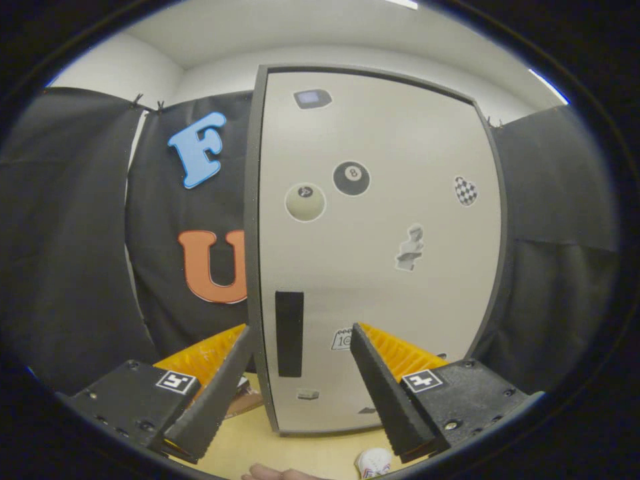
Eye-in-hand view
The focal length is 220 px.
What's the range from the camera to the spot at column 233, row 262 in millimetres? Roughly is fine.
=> 657 millimeters
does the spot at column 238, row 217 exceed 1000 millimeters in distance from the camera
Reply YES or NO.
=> NO
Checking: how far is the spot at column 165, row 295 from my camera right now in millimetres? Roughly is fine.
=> 628 millimeters
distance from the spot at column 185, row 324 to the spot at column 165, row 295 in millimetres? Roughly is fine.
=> 145 millimeters
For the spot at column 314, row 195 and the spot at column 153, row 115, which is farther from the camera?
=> the spot at column 153, row 115
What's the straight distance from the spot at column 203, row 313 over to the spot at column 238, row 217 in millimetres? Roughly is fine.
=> 407 millimeters
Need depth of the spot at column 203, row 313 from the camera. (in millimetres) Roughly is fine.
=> 643 millimeters
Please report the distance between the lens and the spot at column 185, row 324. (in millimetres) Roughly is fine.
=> 632 millimeters
